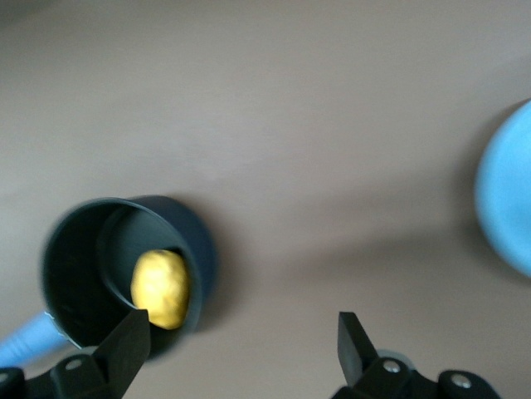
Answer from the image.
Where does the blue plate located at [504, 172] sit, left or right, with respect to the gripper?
right

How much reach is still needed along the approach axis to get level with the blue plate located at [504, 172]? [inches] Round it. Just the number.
6

